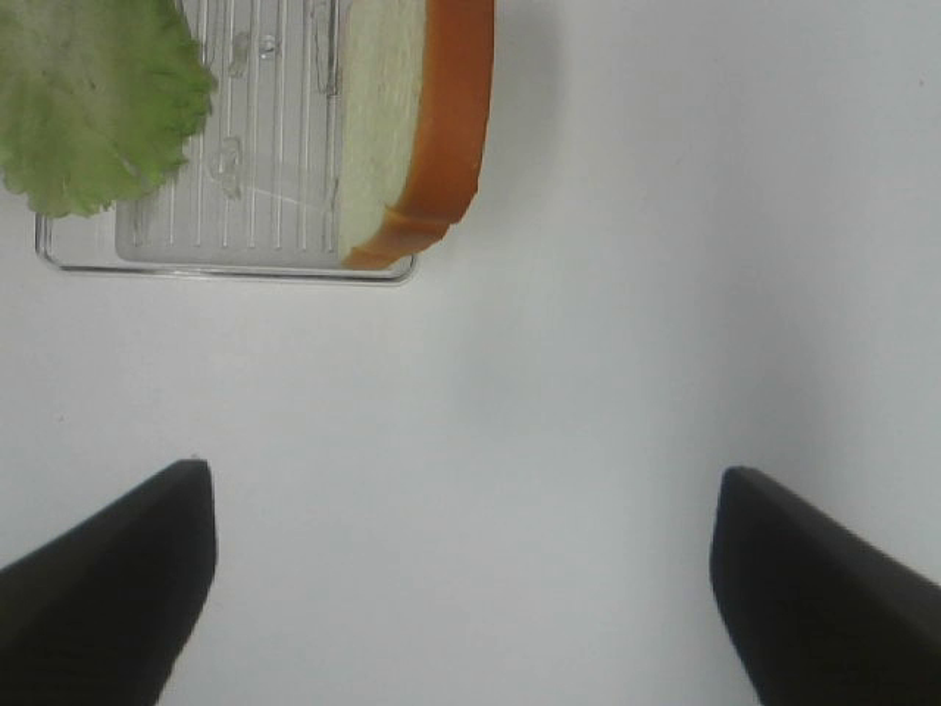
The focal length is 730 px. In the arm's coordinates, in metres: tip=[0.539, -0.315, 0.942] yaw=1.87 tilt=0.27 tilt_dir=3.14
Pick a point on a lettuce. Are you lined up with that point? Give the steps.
Lettuce: pixel (106, 84)
Where the gripper would land: (421, 350)
Gap right in the picture ≈ -0.120 m
Gap up in the picture ≈ 0.103 m
Picture right, in the arm's axes = (cos(yaw), sin(yaw)) = (cos(1.87), sin(1.87)) = (-0.295, 0.956)
Picture up, in the arm's axes = (-sin(yaw), cos(yaw)) = (-0.956, -0.295)
Move = gap right × picture right + gap up × picture up = -0.120 × (-0.295, 0.956) + 0.103 × (-0.956, -0.295) = (-0.063, -0.145) m
Target = tip + move = (0.539, -0.315) + (-0.063, -0.145) = (0.476, -0.460) m
Length of the move = √((-0.063)² + (-0.145)²) = 0.158 m
Lined up (within 0.02 m)? 0.158 ≥ 0.02, so no
